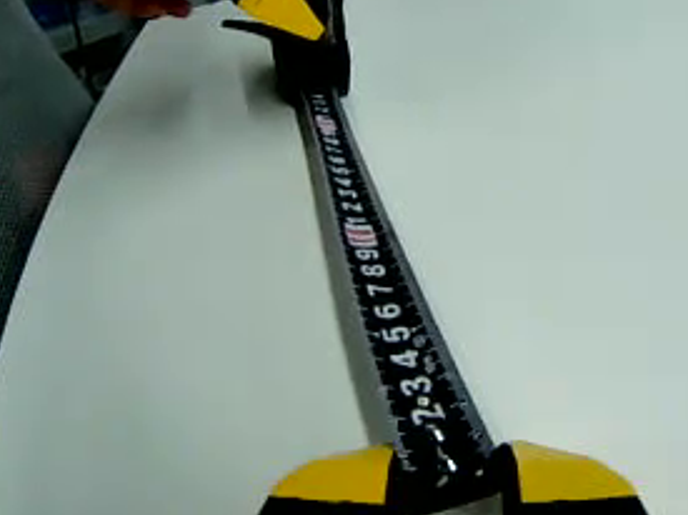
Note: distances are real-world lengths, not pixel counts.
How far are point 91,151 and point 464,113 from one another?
239mm

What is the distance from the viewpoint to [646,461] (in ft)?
0.383

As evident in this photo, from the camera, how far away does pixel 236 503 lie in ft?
0.435

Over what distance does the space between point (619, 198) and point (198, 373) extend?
178 millimetres

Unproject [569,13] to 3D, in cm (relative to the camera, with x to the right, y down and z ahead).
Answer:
(19.4, -21.6, 40.1)

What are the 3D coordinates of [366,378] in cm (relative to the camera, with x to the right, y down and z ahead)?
(0.6, 3.7, 15.7)

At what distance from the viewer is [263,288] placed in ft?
0.641

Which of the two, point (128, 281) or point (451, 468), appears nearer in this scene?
point (451, 468)

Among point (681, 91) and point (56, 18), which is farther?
point (56, 18)

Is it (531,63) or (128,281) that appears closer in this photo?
(128,281)

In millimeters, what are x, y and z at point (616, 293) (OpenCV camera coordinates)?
(91, 14, 162)

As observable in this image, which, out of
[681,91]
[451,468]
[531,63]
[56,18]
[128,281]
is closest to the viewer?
[451,468]

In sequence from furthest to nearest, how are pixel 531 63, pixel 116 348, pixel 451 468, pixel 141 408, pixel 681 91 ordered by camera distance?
pixel 531 63 > pixel 681 91 > pixel 116 348 > pixel 141 408 > pixel 451 468

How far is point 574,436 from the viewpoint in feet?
0.422

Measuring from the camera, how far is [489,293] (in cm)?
17.5

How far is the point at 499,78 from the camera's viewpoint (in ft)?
1.002

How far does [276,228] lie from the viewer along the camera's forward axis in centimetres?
22.3

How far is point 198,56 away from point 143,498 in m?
0.393

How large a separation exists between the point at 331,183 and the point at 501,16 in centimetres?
28.9

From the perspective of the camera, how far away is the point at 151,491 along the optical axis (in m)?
0.138

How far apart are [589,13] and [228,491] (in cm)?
45.5

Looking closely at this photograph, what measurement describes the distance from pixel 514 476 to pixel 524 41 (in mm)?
345

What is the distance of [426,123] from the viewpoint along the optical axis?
0.272m
